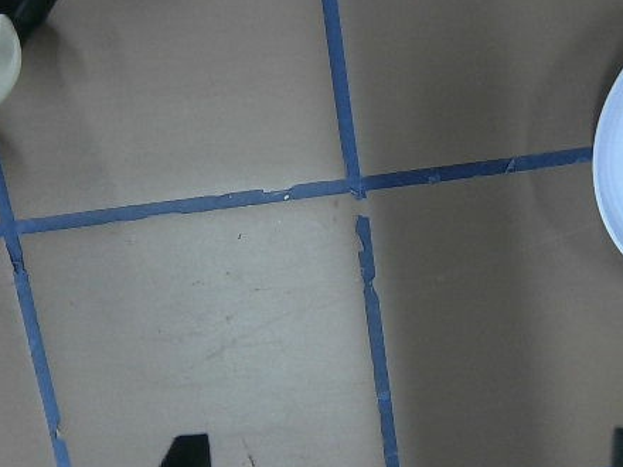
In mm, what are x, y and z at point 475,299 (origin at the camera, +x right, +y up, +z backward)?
(116, -47, -460)

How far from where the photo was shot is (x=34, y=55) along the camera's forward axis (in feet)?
1.447

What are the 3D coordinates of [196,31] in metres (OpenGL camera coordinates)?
(-0.075, 0.132, -0.430)

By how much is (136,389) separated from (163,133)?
18.9cm

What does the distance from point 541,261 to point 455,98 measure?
130 millimetres

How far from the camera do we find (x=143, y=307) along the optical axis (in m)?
0.477

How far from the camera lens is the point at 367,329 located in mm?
470

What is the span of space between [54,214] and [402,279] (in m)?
0.246

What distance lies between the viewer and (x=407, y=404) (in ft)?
1.579

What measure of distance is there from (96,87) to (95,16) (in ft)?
0.149

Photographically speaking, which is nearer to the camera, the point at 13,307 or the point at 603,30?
the point at 603,30

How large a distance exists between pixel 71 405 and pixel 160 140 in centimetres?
20.9

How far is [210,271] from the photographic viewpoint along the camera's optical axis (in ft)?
1.534

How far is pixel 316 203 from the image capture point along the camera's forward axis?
451mm

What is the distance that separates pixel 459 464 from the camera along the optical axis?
49.0cm

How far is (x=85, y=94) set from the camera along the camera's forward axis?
1.458 ft

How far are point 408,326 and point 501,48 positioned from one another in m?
0.202

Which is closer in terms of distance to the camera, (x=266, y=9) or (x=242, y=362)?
(x=266, y=9)

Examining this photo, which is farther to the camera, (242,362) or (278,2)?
(242,362)

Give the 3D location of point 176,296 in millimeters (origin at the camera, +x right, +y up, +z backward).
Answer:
(-95, -44, -473)

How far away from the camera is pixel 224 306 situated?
1.551 ft
